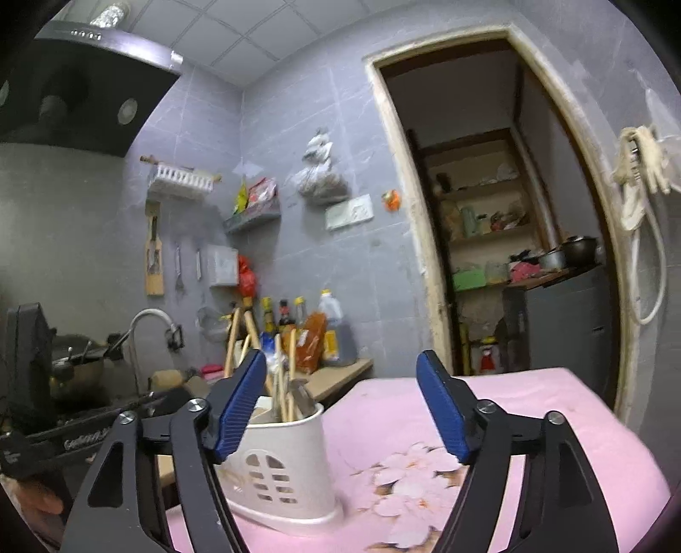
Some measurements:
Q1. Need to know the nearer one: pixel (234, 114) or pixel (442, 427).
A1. Pixel (442, 427).

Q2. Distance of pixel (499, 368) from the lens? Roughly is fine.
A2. Around 1415 millimetres.

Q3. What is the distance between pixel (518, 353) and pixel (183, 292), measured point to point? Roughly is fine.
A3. Around 1525 millimetres.

